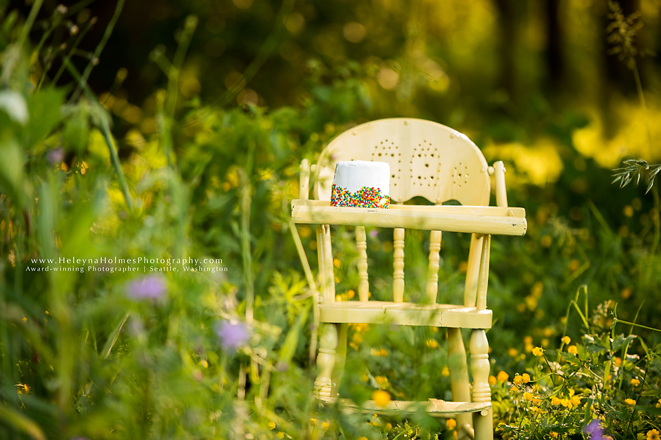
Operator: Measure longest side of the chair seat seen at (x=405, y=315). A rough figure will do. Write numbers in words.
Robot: thirty-four centimetres
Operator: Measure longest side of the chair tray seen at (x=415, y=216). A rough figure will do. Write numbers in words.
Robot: forty-five centimetres
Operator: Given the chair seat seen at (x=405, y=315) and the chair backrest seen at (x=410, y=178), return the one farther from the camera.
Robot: the chair backrest
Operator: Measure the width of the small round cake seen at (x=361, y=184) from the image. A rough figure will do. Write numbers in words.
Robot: twelve centimetres
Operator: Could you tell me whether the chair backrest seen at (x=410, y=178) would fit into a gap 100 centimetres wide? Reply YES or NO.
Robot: YES
